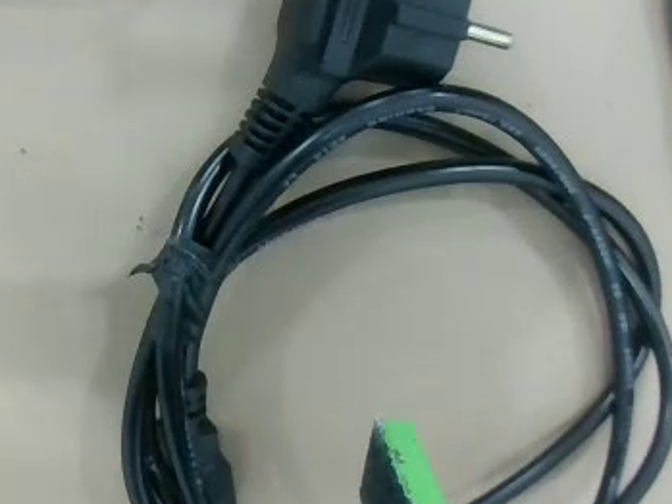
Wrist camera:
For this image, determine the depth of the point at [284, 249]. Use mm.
190 mm
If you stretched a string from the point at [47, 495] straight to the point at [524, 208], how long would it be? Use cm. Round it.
17 cm
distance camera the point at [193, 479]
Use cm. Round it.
17 cm
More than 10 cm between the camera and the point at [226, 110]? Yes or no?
Yes
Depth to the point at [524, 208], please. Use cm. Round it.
19 cm
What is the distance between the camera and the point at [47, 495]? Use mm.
203 mm
